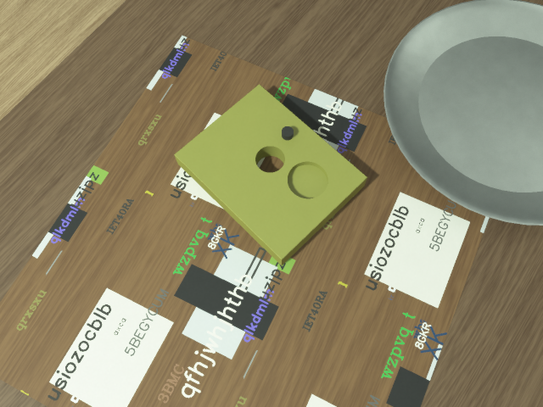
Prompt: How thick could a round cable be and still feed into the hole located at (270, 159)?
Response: 1 inch

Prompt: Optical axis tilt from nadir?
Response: 22°

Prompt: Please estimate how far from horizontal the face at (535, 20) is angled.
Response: 21°

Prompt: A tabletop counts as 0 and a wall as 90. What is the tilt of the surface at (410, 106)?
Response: 17°

